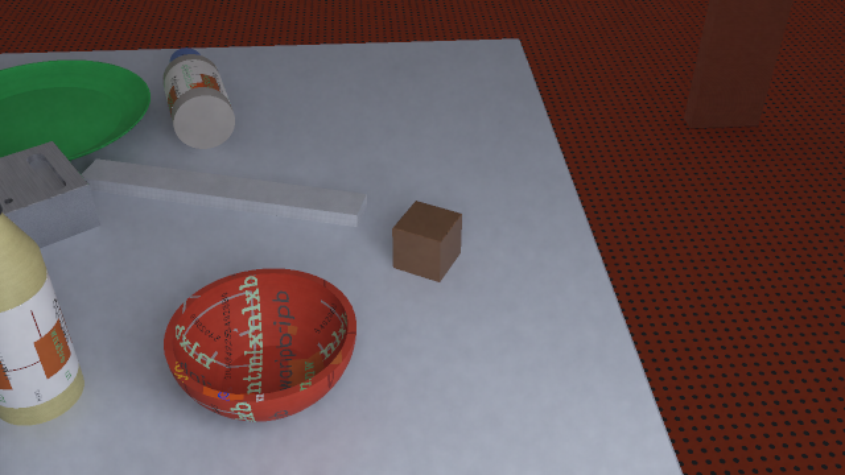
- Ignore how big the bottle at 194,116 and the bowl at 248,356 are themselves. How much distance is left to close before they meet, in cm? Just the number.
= 22.1
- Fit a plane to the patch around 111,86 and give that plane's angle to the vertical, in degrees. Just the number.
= 67
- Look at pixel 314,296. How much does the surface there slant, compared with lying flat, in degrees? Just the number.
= 75
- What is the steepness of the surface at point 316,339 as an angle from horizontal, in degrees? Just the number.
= 48
